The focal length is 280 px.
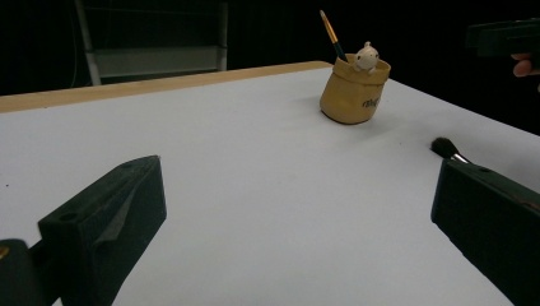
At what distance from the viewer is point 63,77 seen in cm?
143.2

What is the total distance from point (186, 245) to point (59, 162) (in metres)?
0.151

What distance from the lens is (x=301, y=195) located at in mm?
253

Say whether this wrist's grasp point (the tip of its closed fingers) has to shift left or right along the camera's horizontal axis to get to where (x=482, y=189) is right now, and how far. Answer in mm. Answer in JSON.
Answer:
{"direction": "right", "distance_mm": 46}

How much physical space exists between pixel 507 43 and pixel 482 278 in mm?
210

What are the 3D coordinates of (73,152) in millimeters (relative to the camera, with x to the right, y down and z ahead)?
(-187, -1, 261)

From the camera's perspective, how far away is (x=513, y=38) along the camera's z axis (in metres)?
0.252

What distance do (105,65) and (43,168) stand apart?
1.500m

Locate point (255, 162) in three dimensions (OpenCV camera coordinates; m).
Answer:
(-0.016, 0.009, 0.286)

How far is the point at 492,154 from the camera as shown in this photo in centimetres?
36.5

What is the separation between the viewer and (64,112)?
1.033 ft

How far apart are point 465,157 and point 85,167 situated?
16.82 inches

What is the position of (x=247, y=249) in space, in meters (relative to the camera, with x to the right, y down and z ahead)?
(-0.016, 0.069, 0.199)

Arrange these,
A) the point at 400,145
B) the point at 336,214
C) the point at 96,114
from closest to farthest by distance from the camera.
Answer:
the point at 336,214, the point at 96,114, the point at 400,145

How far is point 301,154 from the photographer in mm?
308

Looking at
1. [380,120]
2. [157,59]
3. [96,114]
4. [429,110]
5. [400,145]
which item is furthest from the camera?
[157,59]

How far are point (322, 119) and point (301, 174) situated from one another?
13.7 cm

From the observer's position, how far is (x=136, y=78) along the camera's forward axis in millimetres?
1614

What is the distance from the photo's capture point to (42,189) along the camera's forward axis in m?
0.218

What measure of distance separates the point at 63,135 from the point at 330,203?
0.900 ft

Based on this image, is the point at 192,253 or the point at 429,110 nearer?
the point at 192,253

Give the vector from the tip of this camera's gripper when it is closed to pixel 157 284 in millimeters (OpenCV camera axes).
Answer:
(-79, 73, 55)

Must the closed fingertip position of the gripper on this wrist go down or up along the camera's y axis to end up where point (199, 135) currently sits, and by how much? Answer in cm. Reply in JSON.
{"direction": "up", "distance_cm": 2.8}

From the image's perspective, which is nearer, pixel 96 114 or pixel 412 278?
pixel 412 278

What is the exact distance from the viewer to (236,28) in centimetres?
174.7

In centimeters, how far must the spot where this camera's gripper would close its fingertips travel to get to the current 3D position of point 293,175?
16.4

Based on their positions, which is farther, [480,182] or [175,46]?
[175,46]
